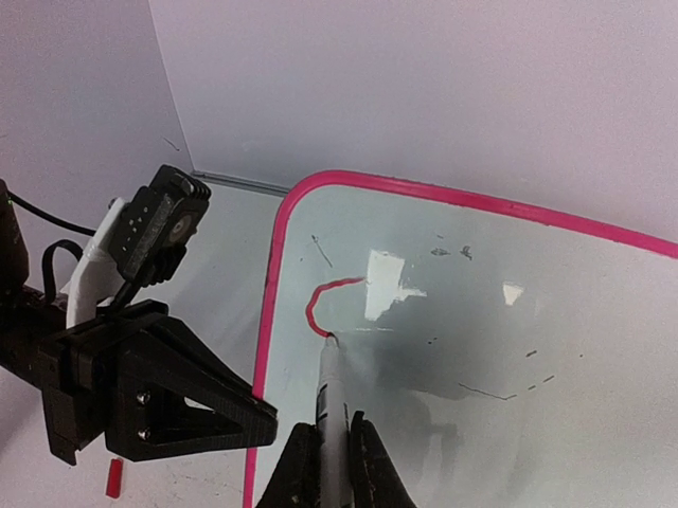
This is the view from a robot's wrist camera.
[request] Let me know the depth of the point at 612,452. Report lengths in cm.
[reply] 11.2 cm
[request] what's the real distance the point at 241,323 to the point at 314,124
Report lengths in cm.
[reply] 31.5 cm
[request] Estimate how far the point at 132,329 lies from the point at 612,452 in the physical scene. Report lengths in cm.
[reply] 22.9 cm
